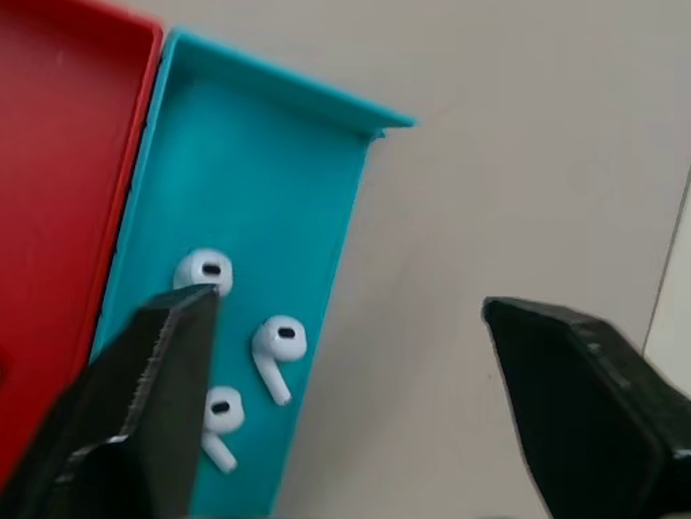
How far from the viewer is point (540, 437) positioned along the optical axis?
3.30 inches

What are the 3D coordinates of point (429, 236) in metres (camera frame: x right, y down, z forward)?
(0.030, -0.008, 0.194)

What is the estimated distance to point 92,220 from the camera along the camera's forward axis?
149 mm

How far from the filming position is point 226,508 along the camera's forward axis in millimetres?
176

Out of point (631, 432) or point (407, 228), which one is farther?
point (407, 228)

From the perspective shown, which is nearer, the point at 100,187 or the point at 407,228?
the point at 100,187

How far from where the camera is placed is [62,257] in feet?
0.48

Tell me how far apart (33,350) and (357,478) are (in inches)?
4.60

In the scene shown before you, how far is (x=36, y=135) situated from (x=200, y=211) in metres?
0.05

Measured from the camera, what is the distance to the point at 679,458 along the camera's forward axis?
0.06m

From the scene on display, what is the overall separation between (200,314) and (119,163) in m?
0.08

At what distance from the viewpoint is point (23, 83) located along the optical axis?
0.14m

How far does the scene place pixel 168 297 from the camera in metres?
0.10

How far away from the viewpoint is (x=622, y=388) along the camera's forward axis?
0.07m

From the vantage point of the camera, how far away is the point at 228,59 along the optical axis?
13.6cm

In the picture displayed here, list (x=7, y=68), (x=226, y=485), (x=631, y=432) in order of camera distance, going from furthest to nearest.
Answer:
(x=226, y=485) → (x=7, y=68) → (x=631, y=432)

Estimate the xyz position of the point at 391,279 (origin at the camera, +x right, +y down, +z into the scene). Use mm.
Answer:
(16, 7, 190)

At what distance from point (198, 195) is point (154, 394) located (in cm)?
10.3

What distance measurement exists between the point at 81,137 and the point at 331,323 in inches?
3.76

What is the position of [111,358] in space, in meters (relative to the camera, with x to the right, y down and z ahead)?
(-0.030, 0.013, 0.068)

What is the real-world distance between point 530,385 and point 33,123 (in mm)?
136

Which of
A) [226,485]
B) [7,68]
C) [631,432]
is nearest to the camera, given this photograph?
[631,432]

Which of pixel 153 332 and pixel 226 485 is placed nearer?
pixel 153 332
